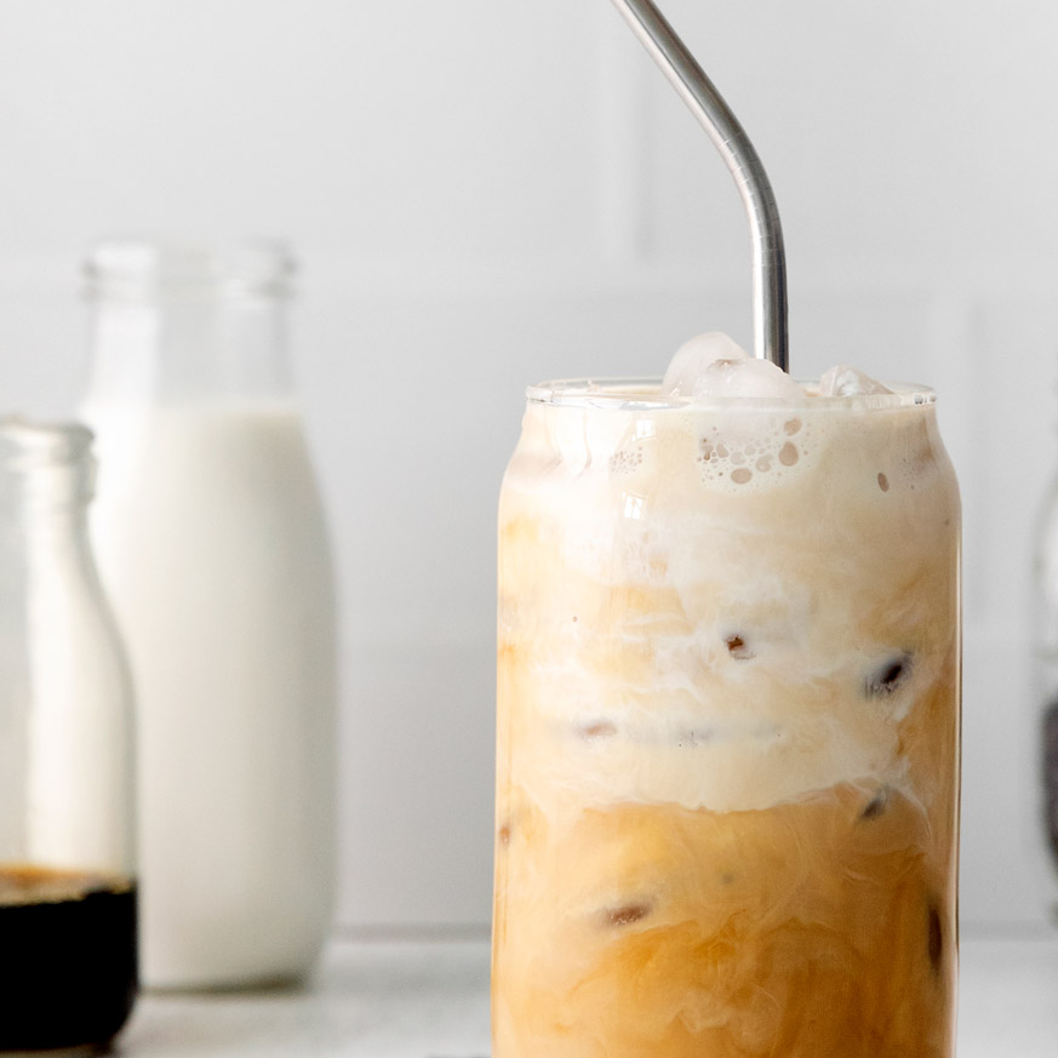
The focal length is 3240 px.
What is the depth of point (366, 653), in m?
0.773
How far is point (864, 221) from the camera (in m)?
0.761
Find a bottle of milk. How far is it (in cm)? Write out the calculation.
Position in the image: (213, 608)
Edge pixels: (184, 249), (249, 981)
Apparent span = √((249 - 184)² + (981 - 249)²) = 735 px
Physical span ≈ 15.8 cm
Depth = focal length × physical span / apparent span = 3240 × 15.8 / 735 = 69.6 cm
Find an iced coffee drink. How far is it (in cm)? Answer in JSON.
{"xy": [726, 801], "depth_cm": 48.3}
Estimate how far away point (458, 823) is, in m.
0.773
